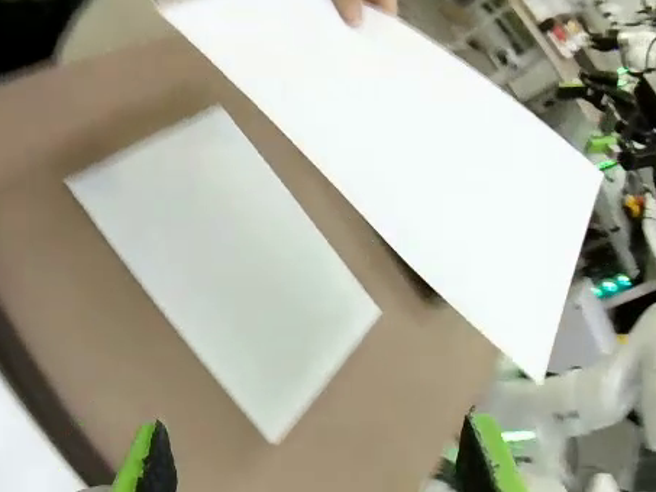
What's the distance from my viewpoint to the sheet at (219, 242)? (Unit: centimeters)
49.3 centimeters
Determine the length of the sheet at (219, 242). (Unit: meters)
0.298 meters
